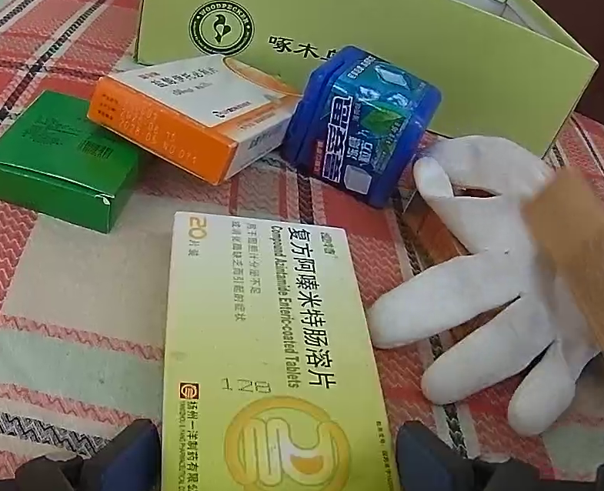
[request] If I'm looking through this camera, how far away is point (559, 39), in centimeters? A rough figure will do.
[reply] 36 cm
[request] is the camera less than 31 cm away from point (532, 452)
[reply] yes
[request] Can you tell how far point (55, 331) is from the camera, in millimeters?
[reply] 175 mm
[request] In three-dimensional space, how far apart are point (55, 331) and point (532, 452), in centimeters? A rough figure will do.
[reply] 18 cm
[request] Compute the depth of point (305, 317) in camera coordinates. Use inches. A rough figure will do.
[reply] 7 in
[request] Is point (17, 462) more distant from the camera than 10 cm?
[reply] yes
